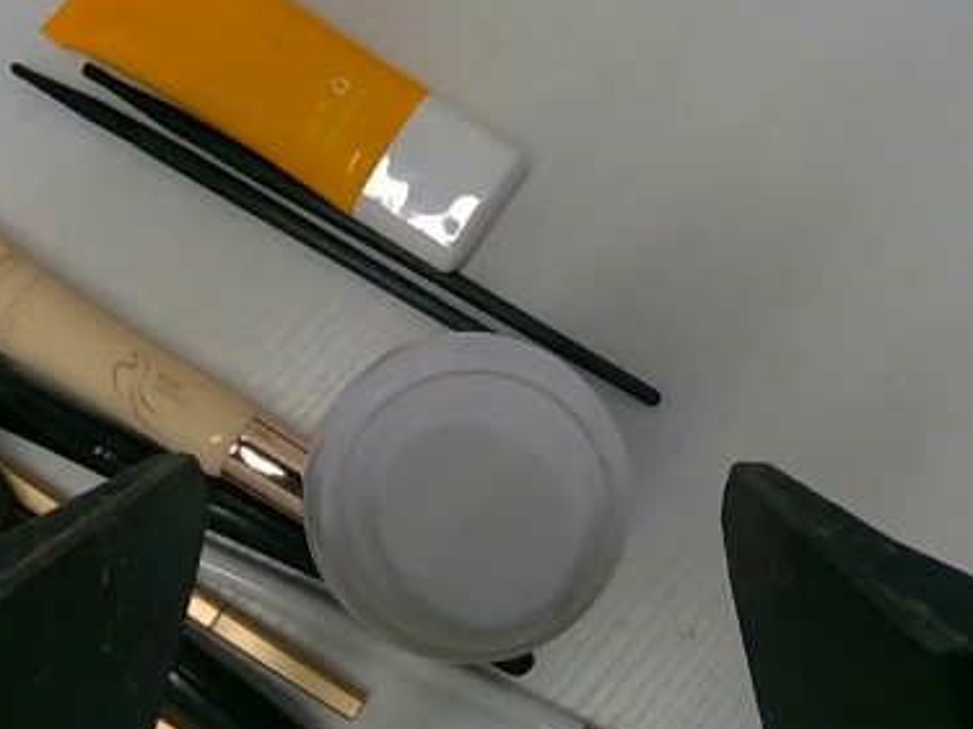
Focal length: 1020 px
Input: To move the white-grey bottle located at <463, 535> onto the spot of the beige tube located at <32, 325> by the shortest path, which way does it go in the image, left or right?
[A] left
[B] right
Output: [A]
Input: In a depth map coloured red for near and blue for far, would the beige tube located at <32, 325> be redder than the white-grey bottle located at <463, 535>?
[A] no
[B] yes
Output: [A]
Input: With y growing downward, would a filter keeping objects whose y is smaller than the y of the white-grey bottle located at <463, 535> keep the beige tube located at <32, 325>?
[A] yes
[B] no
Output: [A]
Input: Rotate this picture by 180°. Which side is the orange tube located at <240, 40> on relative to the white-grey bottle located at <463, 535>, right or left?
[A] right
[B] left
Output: [A]
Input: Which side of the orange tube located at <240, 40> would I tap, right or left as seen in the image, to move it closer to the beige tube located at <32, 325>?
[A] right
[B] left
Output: [A]
